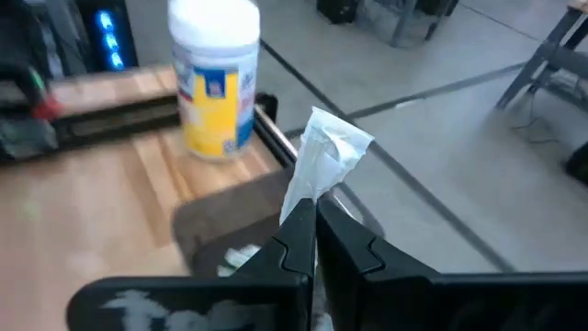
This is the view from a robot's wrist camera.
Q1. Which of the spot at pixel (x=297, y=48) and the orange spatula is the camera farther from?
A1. I can't see the orange spatula here.

